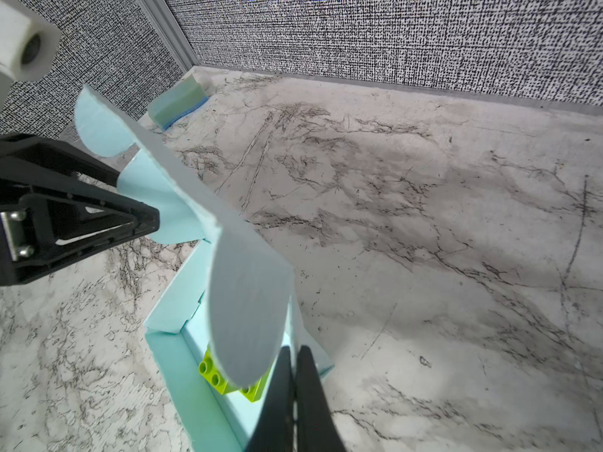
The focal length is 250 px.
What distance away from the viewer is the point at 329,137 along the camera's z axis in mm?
346

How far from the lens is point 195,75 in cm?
56.8

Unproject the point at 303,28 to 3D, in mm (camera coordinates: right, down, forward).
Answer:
(2, -309, 411)

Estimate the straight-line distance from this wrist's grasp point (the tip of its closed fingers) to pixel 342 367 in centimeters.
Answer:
13.9

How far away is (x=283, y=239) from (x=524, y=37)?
0.333 m

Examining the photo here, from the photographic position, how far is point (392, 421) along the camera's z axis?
0.189 m

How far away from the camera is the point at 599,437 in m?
0.159

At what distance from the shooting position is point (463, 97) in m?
0.312

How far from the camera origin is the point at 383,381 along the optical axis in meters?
0.202

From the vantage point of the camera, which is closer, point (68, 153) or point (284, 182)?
point (68, 153)

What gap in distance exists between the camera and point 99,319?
12.39 inches

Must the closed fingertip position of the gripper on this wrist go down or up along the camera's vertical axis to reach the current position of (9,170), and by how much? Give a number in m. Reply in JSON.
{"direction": "up", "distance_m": 0.074}

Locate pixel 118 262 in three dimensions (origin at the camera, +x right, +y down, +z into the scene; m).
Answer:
(-0.258, 0.048, 0.353)

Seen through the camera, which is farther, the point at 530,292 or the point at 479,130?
the point at 479,130

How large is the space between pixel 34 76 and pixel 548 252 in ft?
1.240

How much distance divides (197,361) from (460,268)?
248 mm

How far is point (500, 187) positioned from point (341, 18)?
0.308 metres

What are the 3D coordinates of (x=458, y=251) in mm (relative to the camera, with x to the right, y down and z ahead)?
(140, 21, 230)

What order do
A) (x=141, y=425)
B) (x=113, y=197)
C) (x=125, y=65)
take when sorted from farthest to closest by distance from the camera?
(x=125, y=65)
(x=141, y=425)
(x=113, y=197)

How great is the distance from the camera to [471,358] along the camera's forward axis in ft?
0.633

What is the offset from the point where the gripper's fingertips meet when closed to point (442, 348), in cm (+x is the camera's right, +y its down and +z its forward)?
(11.1, 4.2, 10.4)

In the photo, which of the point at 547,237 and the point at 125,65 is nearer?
the point at 547,237

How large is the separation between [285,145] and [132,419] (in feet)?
1.104

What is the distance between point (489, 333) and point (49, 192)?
302 mm

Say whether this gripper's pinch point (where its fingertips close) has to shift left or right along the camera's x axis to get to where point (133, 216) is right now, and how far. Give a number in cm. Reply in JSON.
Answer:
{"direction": "left", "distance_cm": 10.8}

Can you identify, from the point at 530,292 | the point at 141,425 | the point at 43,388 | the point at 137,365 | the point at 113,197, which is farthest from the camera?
the point at 43,388

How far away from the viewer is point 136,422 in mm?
243
